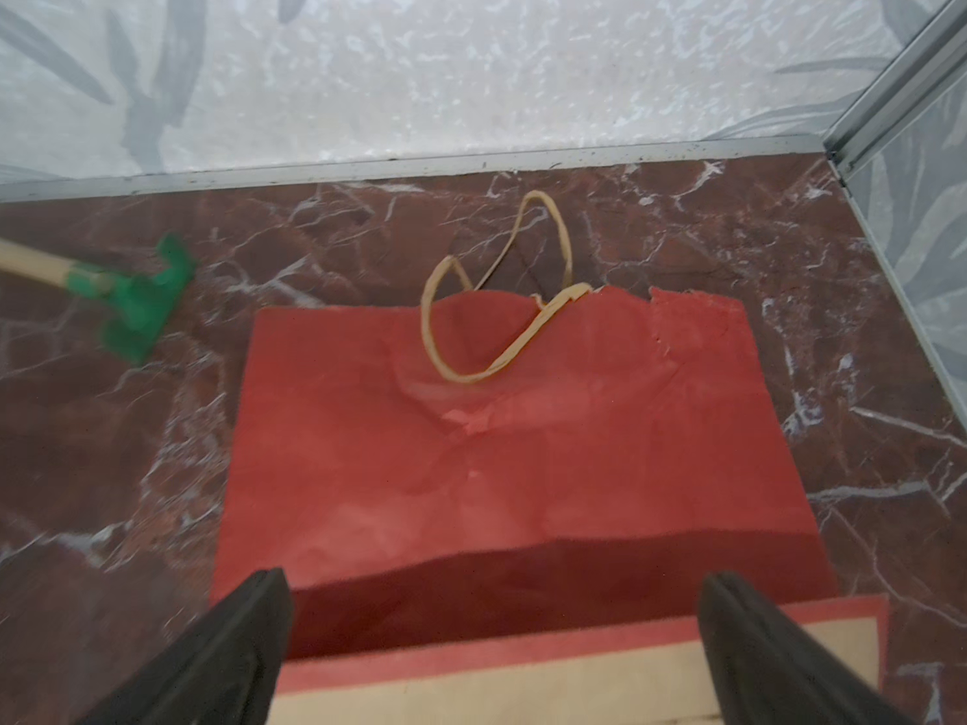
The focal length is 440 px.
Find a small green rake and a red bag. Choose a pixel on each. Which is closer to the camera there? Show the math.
Small green rake: at (139, 296), depth: about 27.9 cm
Red bag: at (503, 446), depth: about 24.9 cm
Depths: 24.9 < 27.9
Closer: red bag
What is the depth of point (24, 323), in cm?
27.5
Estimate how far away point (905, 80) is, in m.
0.35
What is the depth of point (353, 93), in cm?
31.4
